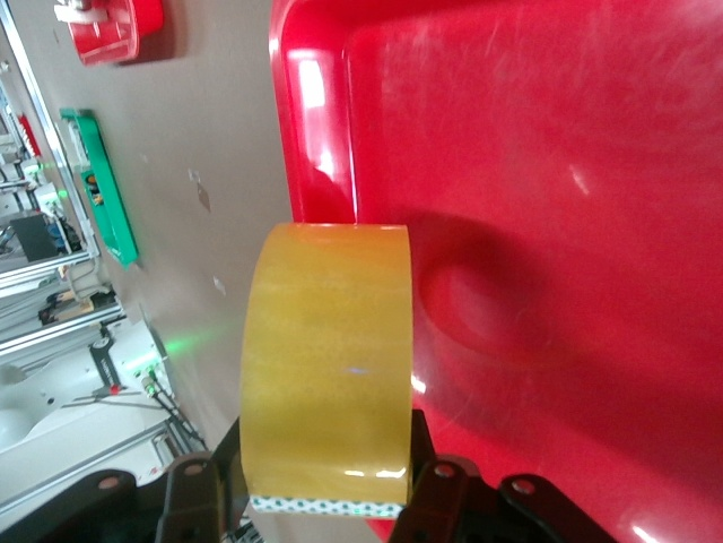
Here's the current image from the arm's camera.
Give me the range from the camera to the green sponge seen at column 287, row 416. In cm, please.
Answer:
No green sponge in view
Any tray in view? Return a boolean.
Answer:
True
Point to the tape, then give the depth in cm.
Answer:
column 328, row 362, 11.8 centimetres
